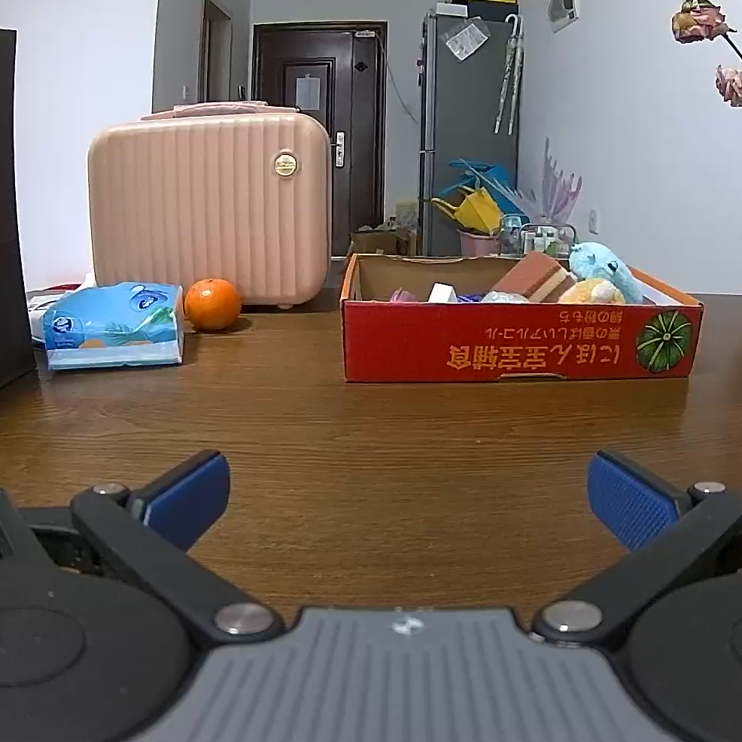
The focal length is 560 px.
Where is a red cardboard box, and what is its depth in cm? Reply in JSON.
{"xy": [519, 342], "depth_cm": 46.3}
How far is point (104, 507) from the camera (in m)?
0.083
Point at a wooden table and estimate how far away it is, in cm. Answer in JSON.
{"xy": [415, 424], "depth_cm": 39.9}
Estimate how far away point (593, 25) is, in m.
1.918
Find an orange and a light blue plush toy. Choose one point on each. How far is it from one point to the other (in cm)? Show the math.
Orange: at (212, 305), depth: about 57.6 cm
Light blue plush toy: at (603, 268), depth: about 52.2 cm
Difference across the image: about 39.9 cm
Depth difference = 57.6 - 52.2 = 5.4 cm
Total distance = sqrt(difference across the image^2 + depth difference^2) = sqrt(39.9^2 + 5.4^2) = 40.3 cm
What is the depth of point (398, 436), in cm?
38.2
